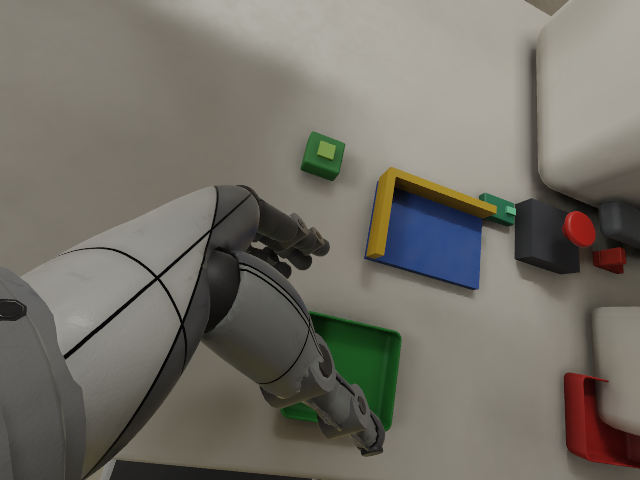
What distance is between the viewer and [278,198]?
381mm

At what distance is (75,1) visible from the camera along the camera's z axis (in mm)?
362

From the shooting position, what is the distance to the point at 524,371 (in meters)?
0.43

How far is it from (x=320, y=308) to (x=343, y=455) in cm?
16.6

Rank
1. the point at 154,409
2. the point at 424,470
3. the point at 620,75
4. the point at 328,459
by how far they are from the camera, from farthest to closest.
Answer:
the point at 620,75, the point at 424,470, the point at 328,459, the point at 154,409

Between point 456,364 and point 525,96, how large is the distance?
1.774ft

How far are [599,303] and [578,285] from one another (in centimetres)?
5.2

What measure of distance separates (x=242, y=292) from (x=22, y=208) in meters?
0.36

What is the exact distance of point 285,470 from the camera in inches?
12.32

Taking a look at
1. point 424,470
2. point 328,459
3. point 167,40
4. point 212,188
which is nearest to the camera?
point 212,188

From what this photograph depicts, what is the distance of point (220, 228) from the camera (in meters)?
0.09

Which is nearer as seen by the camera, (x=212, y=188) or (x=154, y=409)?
(x=154, y=409)

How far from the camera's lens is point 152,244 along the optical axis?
0.07 metres

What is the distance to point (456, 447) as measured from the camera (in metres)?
0.37

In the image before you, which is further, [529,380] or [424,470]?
[529,380]

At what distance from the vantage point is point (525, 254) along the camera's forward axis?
459mm

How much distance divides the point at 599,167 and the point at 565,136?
0.07 meters

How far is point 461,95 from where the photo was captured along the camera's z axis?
52.8cm

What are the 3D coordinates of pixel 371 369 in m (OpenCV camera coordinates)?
(0.064, 0.161, 0.362)

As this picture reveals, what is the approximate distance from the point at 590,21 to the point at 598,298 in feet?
1.54

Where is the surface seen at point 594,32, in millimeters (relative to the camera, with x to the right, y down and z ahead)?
(447, -338, 475)

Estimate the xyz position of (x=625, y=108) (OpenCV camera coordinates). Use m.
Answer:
(0.419, -0.180, 0.400)
